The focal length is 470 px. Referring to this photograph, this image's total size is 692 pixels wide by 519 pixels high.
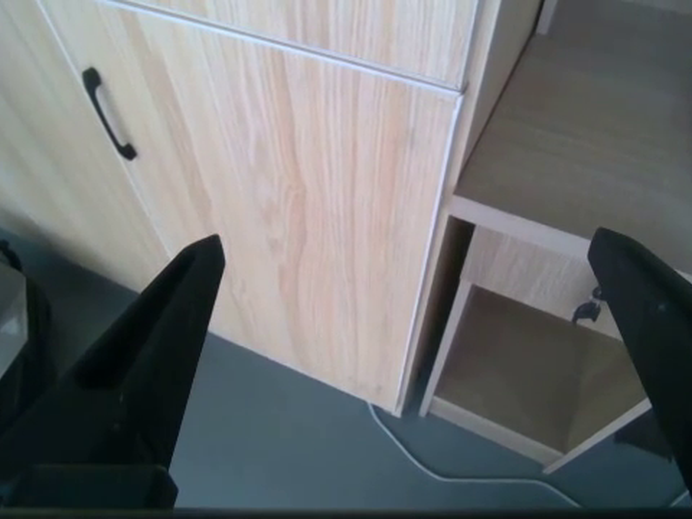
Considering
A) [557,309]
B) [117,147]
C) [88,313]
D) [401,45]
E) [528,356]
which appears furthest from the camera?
[88,313]

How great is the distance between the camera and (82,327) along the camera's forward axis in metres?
1.101

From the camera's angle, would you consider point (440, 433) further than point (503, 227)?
Yes

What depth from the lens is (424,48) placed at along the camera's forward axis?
341 mm

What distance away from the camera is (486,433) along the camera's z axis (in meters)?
0.931

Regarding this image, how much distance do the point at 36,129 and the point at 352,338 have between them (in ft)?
1.777

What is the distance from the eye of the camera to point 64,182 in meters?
0.781

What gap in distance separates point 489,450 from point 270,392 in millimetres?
463

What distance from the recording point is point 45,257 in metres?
1.210

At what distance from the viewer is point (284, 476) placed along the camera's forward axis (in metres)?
0.917

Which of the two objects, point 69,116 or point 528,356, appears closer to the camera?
point 69,116

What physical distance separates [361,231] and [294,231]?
0.315 feet

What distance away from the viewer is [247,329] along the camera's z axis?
2.973ft

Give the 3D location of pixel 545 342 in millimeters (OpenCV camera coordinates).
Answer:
(405, 167, 940)

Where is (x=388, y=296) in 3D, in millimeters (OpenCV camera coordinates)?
(58, 47, 607)

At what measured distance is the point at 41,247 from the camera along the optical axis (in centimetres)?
120.7

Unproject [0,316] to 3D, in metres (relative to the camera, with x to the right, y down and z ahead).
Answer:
(-0.642, 0.107, 0.915)

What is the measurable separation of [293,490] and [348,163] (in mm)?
697

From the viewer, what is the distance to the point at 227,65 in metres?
0.435

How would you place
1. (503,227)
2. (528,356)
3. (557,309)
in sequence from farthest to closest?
(528,356)
(557,309)
(503,227)

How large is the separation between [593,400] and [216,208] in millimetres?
675

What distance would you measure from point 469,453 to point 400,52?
2.722 feet

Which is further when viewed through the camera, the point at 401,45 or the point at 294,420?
the point at 294,420
